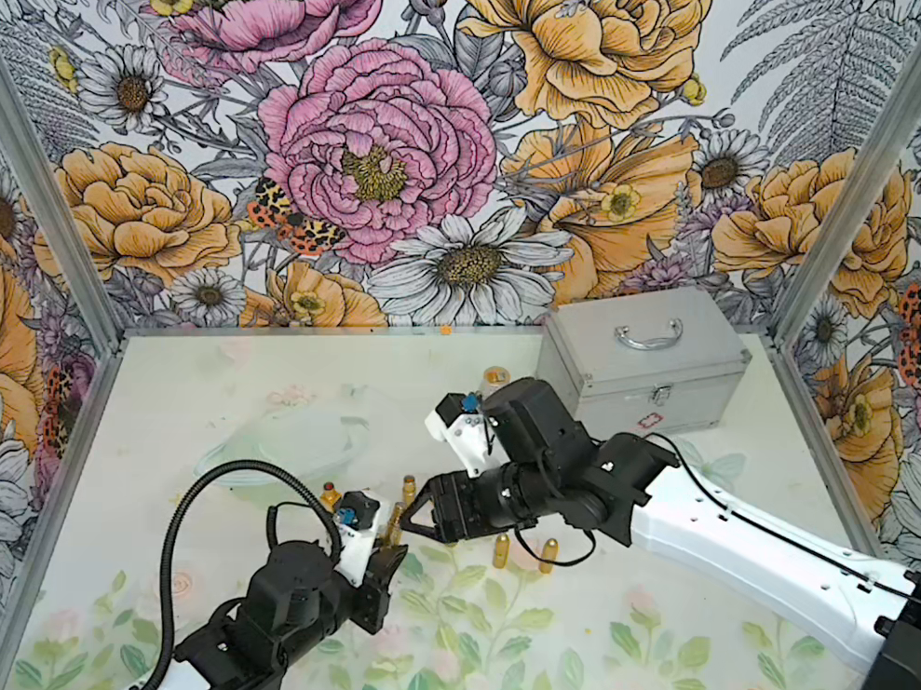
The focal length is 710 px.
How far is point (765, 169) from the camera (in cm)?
104.1
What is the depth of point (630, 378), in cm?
99.6
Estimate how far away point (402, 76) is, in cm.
93.3
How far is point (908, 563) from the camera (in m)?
0.974
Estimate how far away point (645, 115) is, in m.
0.980
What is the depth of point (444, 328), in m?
1.283
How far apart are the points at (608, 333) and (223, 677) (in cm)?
69.0
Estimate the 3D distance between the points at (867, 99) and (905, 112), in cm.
5.1
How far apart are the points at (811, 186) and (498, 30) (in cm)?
54.3
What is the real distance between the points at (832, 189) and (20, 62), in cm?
115.7
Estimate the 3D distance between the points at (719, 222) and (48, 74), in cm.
98.5
